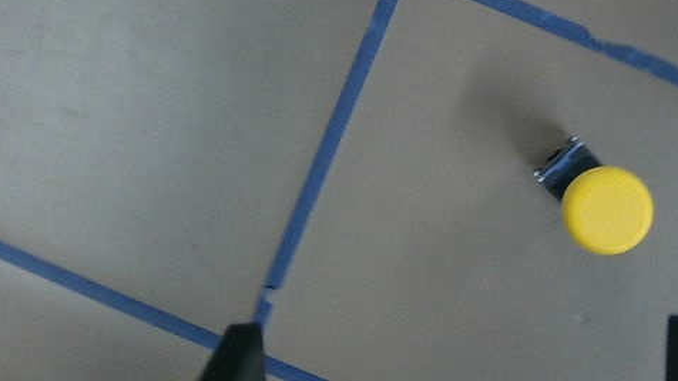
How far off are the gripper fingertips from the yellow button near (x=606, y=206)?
Approximately 14 cm

